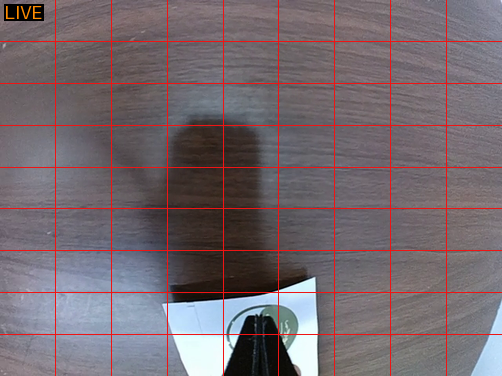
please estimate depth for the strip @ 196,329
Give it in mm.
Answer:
roughly 109 mm
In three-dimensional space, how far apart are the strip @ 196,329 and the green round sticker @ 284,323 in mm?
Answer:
roughly 41 mm
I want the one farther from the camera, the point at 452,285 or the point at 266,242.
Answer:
the point at 452,285
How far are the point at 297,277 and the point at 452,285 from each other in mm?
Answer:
roughly 117 mm
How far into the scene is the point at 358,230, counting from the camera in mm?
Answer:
roughly 118 mm
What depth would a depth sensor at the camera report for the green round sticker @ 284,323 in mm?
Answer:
roughly 114 mm
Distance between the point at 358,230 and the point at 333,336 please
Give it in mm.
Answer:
roughly 59 mm
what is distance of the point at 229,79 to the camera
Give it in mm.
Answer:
roughly 103 mm
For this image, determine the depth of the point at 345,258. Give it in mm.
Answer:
roughly 119 mm
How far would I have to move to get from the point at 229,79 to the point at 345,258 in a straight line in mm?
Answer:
roughly 96 mm
